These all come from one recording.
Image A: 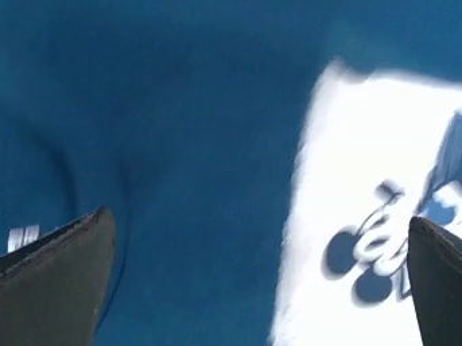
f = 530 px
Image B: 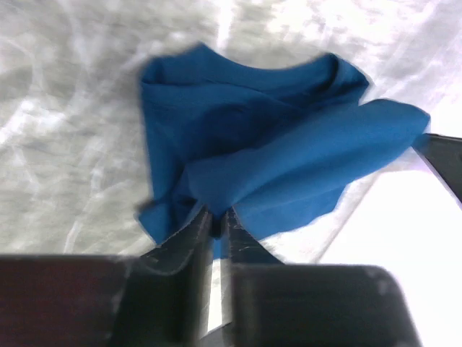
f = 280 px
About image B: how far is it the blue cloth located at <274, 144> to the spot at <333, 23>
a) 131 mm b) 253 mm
a)
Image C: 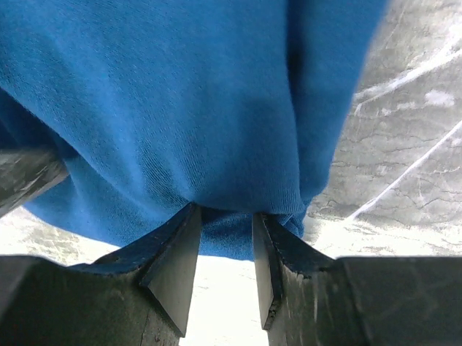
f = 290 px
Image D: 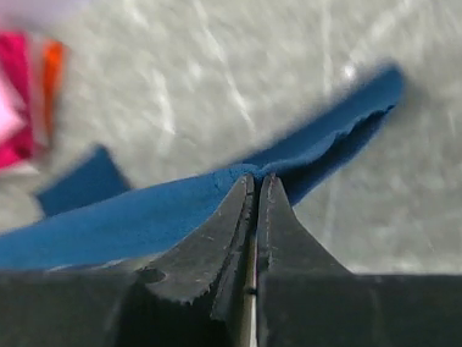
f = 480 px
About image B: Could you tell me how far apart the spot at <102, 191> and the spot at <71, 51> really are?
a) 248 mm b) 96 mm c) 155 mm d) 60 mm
b)
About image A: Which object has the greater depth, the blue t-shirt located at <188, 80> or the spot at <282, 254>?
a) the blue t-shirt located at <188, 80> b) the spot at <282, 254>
b)
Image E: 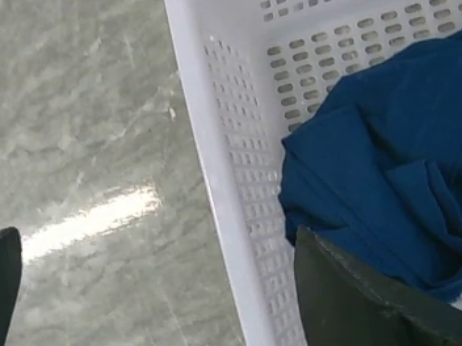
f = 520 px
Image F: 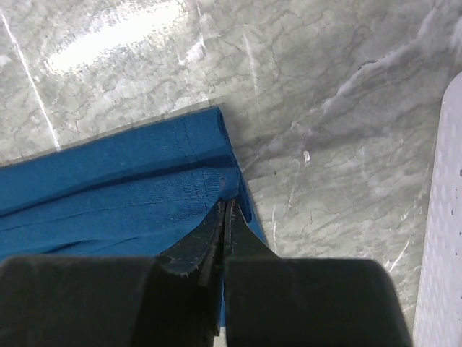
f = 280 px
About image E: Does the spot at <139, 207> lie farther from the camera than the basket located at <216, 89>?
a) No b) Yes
b)
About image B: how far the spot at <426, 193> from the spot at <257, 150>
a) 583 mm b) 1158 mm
a)
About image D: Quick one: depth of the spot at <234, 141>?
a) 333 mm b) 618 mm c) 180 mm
b)
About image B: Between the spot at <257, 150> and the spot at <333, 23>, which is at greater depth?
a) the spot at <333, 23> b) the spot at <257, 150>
a)
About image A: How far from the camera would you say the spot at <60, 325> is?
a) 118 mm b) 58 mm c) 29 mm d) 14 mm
a)
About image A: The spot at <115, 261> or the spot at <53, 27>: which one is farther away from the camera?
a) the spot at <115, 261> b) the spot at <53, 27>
a)
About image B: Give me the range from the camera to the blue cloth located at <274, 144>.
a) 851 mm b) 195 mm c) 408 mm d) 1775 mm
b)
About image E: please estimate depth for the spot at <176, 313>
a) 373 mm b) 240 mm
a)
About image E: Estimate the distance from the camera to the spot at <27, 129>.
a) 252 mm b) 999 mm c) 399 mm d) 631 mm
c)
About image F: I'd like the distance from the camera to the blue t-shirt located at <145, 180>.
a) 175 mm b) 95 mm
a)
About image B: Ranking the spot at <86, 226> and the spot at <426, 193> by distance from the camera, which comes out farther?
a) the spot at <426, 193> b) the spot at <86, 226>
a)
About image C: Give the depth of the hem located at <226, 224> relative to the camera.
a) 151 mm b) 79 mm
a)
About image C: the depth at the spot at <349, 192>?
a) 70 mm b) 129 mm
b)
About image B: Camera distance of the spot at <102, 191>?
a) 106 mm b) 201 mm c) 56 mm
b)
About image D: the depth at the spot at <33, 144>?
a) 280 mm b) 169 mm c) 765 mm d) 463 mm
c)
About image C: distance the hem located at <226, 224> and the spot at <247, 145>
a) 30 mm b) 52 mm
b)
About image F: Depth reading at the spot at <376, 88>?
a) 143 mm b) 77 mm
a)
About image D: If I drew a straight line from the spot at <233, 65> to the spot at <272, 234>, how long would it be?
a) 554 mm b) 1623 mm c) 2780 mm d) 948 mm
a)
